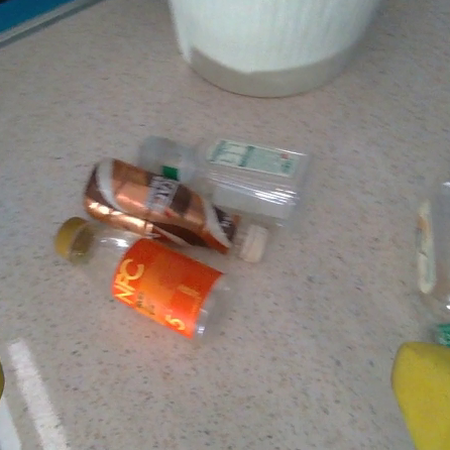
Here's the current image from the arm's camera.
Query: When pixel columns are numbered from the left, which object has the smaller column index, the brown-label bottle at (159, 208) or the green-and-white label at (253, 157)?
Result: the brown-label bottle
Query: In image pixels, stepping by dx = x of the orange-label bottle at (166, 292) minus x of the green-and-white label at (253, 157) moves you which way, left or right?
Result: left
